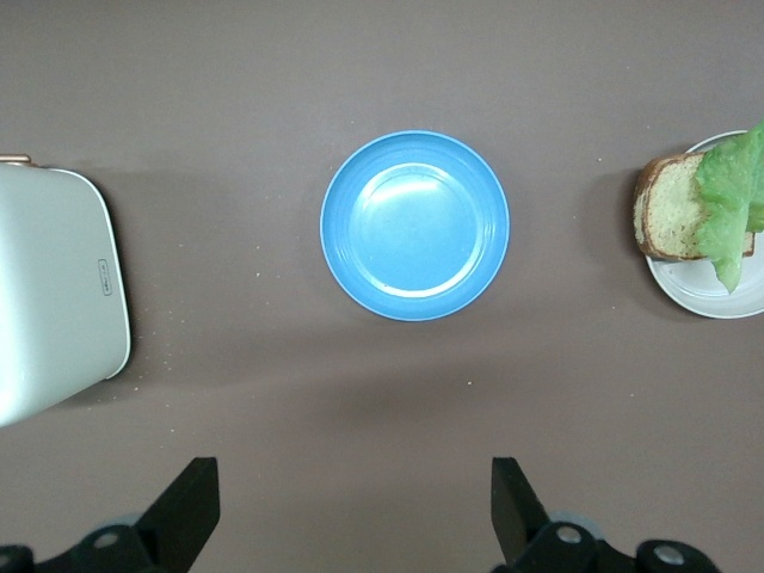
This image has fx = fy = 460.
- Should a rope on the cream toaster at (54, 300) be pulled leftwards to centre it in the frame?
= no
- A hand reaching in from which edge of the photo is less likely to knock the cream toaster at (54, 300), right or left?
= right
